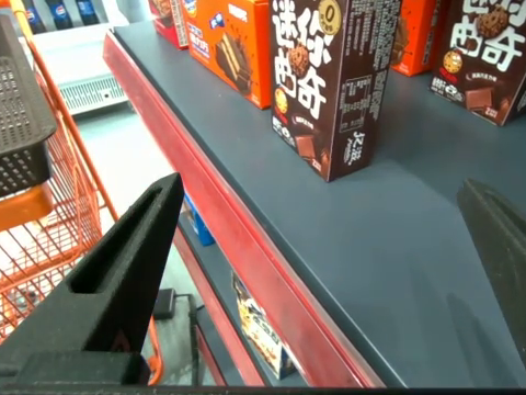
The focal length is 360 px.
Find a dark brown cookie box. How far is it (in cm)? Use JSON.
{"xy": [326, 81], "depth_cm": 26.5}
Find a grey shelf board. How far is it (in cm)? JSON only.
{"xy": [388, 252], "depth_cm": 25.0}
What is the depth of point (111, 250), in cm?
8.8
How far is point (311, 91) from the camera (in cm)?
28.4
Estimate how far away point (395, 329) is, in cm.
21.2
